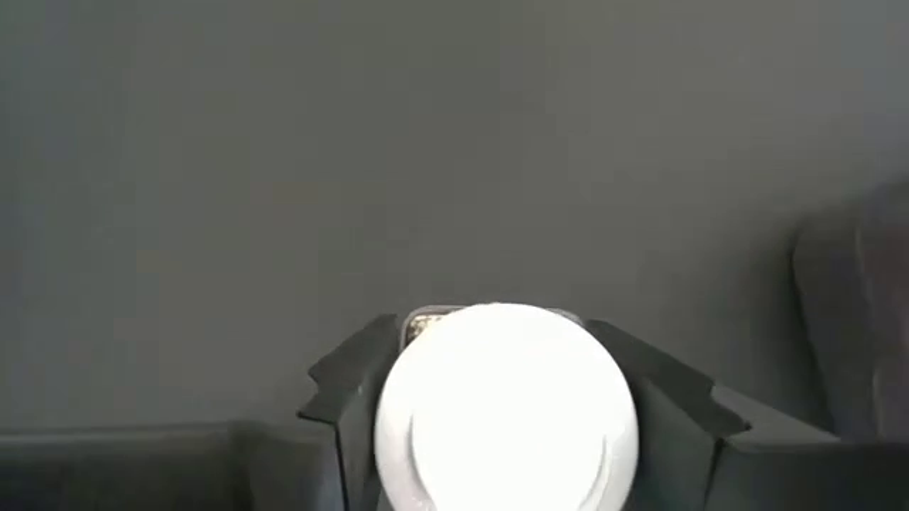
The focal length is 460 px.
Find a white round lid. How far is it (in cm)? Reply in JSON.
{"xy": [506, 420], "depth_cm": 7.1}
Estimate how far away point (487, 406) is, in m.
0.072
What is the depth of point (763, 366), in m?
0.174
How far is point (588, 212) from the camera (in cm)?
18.5
